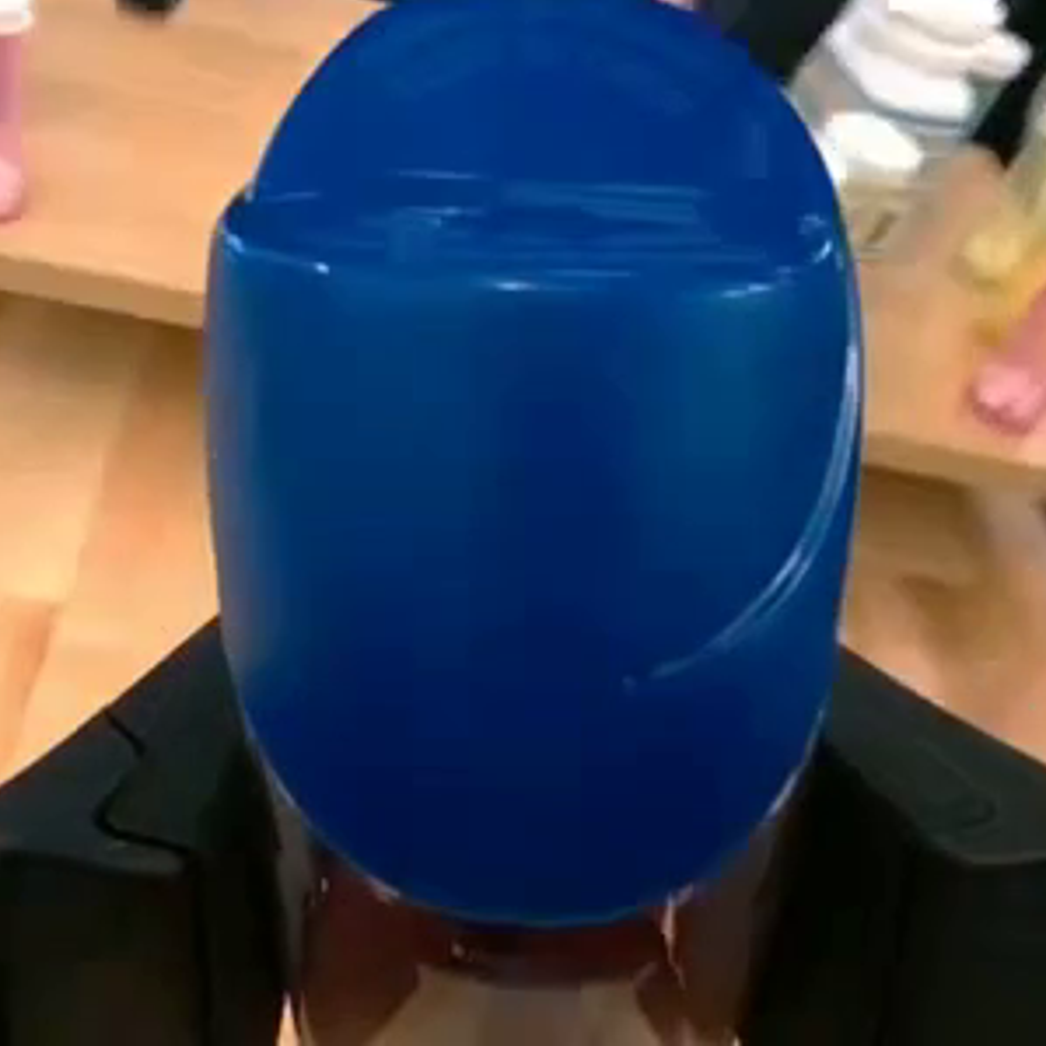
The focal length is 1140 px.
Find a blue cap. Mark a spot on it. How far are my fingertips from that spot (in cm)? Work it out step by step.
Where the fingertips would meet: pixel (473, 625), depth ≈ 11.0 cm
Blue cap: pixel (533, 386), depth ≈ 5.7 cm
Ahead = object depth − fingertip depth = 5.7 − 11.0 = -5.3 cm
Right of the fingertips ≈ -0.2 cm
Down from the fingertips ≈ -2.1 cm
Distance = √(ahead² + right² + down²) = √((-5.3)² + (-0.2)² + (-2.1)²) = 5.7 cm
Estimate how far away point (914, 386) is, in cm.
33.4
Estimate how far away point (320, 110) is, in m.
0.073
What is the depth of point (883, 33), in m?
0.333
